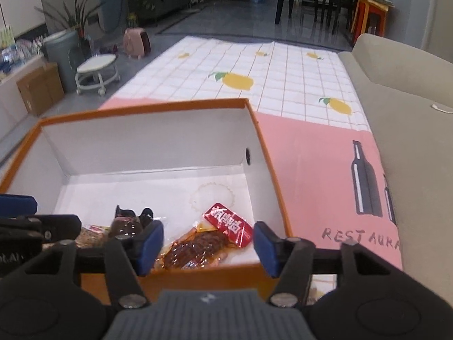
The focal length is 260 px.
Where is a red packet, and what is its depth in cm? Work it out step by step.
Location: (219, 216)
Endpoints: (223, 232), (237, 215)
Span in pixels = √((237 - 223)² + (232 - 215)²) = 22 px
Physical span ≈ 2.7 cm
Distance = focal length × physical span / span in pixels = 260 × 2.7 / 22 = 31.9 cm
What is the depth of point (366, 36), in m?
0.754
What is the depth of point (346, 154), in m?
0.406
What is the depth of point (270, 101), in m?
0.534
